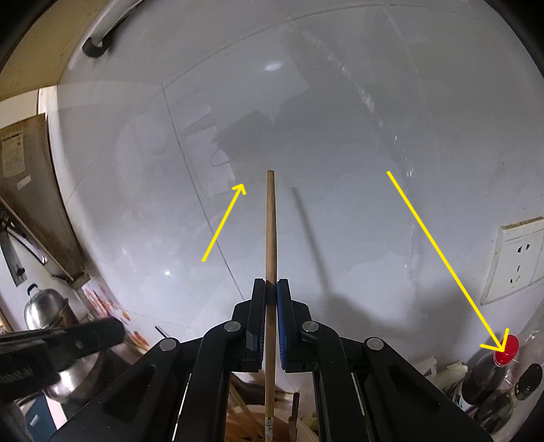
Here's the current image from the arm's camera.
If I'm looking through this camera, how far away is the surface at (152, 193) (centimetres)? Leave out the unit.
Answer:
17.1
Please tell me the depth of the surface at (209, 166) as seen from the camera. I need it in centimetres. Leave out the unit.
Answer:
14.0
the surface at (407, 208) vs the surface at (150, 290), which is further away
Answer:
surface at (150, 290)
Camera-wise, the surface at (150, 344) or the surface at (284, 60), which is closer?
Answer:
surface at (284, 60)
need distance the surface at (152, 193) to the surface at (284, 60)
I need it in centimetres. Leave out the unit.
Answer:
15.5
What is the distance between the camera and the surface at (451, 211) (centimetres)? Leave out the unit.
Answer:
9.7
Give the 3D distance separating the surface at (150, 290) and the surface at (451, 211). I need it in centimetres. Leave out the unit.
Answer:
34.2
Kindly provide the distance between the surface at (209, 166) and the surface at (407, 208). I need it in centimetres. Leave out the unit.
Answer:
13.5
